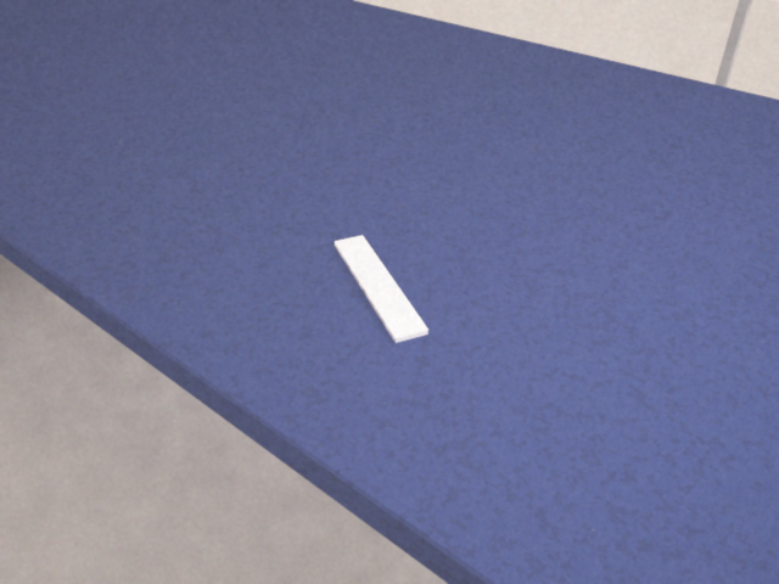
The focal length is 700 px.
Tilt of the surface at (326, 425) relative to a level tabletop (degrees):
0 deg
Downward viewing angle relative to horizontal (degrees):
37 deg
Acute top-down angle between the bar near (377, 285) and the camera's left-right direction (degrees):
68 deg
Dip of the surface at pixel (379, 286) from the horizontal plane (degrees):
0 deg
